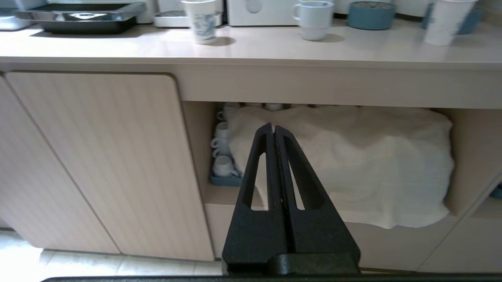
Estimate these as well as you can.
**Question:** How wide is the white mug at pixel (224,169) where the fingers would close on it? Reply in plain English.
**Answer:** The estimated width of the white mug at pixel (224,169) is 75 mm.

